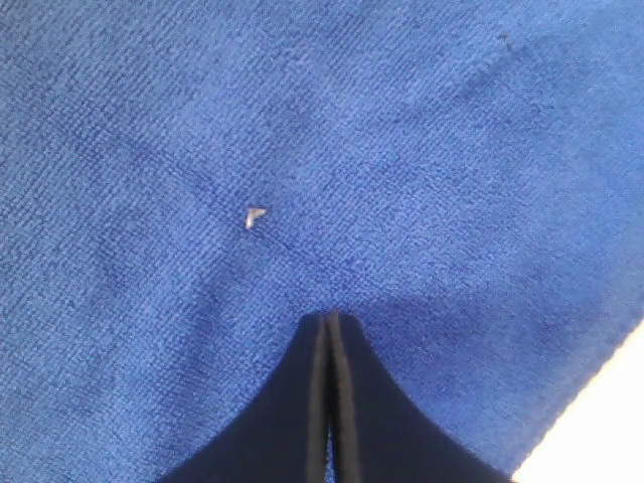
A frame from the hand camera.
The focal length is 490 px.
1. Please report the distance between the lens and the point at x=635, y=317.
5.3 in, roughly.
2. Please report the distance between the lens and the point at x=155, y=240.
4.2 in, roughly.
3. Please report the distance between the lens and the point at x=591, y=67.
4.9 in, roughly.
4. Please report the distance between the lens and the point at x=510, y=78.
4.8 in, roughly.
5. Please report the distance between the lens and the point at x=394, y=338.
5.0 in, roughly.
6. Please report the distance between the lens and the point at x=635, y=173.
5.1 in, roughly.
